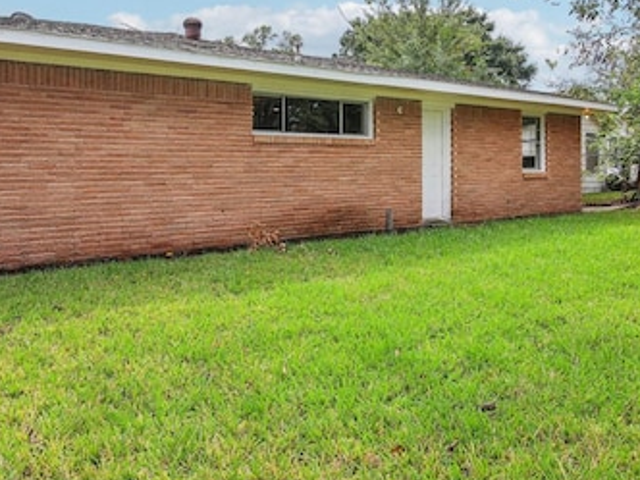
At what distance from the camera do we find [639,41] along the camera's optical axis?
19.4 metres

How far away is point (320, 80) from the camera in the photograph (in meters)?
9.33

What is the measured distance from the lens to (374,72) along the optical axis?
1057 centimetres

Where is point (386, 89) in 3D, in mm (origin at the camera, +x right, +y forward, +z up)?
(1128, 10431, 2636)

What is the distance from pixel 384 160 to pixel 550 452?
8440mm

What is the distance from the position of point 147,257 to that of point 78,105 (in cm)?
220

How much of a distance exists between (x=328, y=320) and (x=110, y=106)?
455 centimetres

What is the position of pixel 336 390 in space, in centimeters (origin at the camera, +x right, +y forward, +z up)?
(8, 356, -86)

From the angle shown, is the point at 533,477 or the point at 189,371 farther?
the point at 189,371

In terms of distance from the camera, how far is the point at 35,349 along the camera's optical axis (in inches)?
161

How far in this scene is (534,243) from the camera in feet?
30.0

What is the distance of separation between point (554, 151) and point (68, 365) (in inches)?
517

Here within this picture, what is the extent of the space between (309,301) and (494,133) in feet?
28.9

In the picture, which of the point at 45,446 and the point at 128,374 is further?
the point at 128,374

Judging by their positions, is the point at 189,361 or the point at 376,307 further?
the point at 376,307

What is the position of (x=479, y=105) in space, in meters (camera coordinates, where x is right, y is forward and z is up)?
(3.25, 12.57, 2.82)

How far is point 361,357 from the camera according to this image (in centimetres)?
411

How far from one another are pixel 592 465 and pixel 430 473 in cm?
73

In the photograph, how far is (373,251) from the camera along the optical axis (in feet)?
27.7

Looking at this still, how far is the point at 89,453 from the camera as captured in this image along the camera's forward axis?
2.76m

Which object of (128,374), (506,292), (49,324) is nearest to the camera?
(128,374)

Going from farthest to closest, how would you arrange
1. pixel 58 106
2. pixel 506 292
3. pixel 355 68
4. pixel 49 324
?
pixel 355 68, pixel 58 106, pixel 506 292, pixel 49 324

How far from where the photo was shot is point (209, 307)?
534 centimetres
